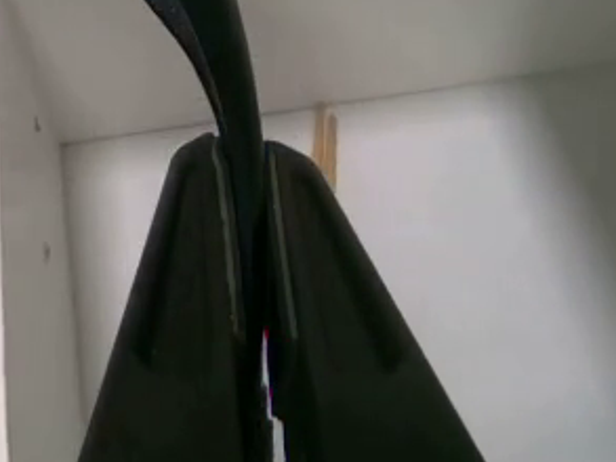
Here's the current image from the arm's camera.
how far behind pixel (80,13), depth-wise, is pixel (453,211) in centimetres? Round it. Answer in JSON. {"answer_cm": 10}
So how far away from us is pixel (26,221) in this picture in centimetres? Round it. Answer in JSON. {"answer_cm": 24}
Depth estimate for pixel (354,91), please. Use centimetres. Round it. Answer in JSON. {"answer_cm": 37}
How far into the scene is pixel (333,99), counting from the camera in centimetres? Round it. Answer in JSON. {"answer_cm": 38}
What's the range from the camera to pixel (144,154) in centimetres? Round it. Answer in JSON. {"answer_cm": 36}
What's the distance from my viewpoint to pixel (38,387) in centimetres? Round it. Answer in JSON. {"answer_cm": 22}
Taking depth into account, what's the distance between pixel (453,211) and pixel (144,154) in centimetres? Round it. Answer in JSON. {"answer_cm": 17}
